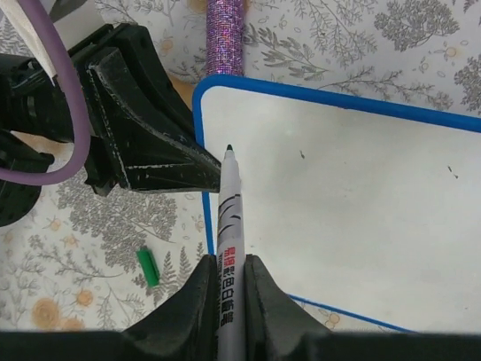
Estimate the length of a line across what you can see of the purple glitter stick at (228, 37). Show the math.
Real span ≈ 3.4 cm
Opposite edges: (207, 37), (241, 37)
Span in pixels = 241 - 207 = 34 px
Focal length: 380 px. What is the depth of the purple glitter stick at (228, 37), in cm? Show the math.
Depth = focal length * real span / span in pixels = 380 * 3.4 / 34 = 38.0 cm
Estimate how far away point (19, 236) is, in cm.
46.1
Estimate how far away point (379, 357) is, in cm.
3.2
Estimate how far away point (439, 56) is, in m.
0.360
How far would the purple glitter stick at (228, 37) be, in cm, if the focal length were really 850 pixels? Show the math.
Depth = focal length * real span / span in pixels = 850 * 3.4 / 34 = 85.0 cm
